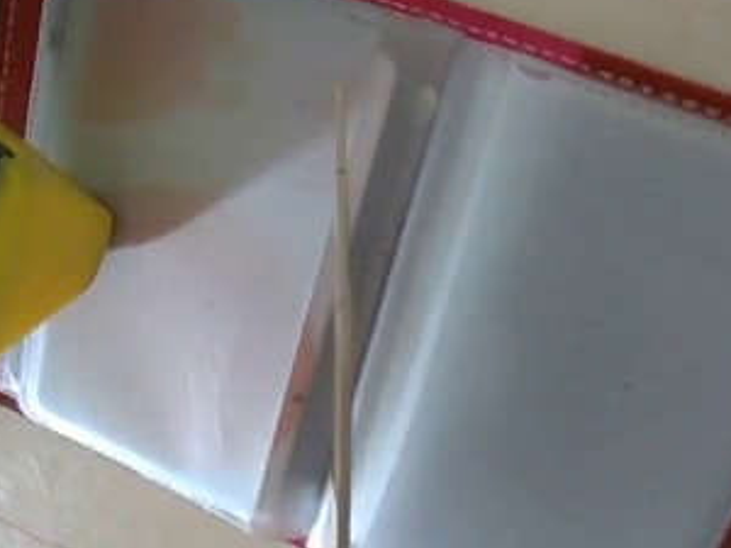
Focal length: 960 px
### If I'm looking through this camera, how far away is point [198, 395], in millimetres?
169 mm

### Work out how far point [554, 359] is from the camera's viewpoint. I need it in millimetres.
145 mm

### Identify whichever of point [622, 434] and point [169, 446] lies farther from the camera.
Point [169, 446]

### Which is closer: point [305, 191], point [47, 334]?
Point [305, 191]

